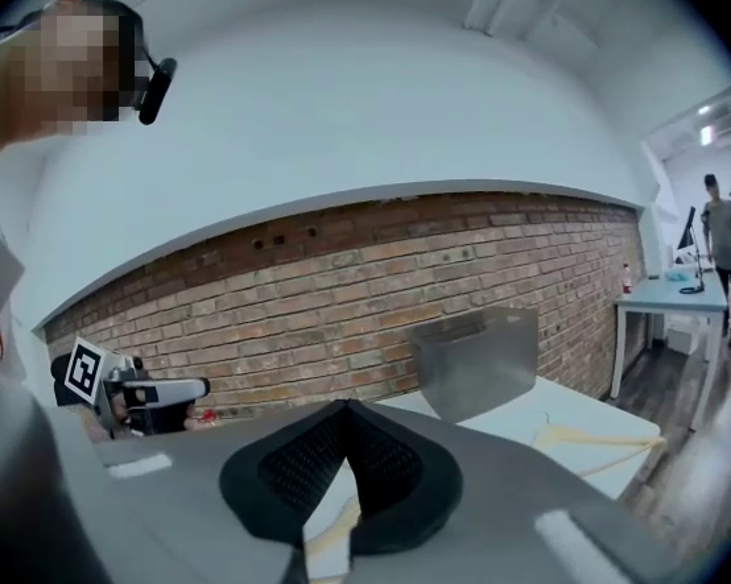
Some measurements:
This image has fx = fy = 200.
Give the depth of the surface at (x=523, y=237) relative to the camera. Give it in mm. Just the number.
755

Checking: how far is the surface at (x=444, y=322) from my camera right now, in mm? Just the number.
693

Depth estimate for the surface at (x=358, y=369), please. Give it in mm. Just the number.
653

Could you estimate how far the surface at (x=329, y=236) is from the camera, in mm? Just the number.
663

From this vantage point, how far off is the surface at (x=263, y=227), in mm? Just the number.
637

need distance the surface at (x=523, y=237) to the surface at (x=444, y=322)
Give it in mm. Just the number.
549

